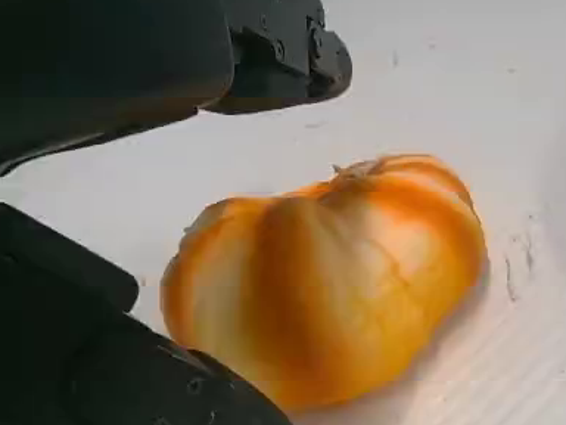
The z-distance from the camera to the spot at (x=550, y=188) is 21.8 cm.
The distance from the camera to the spot at (x=451, y=56) is 31.3 cm.
Of the spot at (x=465, y=114) and the spot at (x=467, y=344), the shallower in depth is the spot at (x=467, y=344).
The range from the camera to the spot at (x=509, y=137) is 24.7 cm.
The spot at (x=239, y=168) is at a depth of 29.7 cm.
The distance of the spot at (x=451, y=56) from the spot at (x=491, y=403) is about 20.5 cm.
Relative to the camera, the spot at (x=491, y=403) sits at a depth of 16.1 cm.
The direct distance between the spot at (x=467, y=344) and the spot at (x=509, y=137) works out to 10.5 cm.
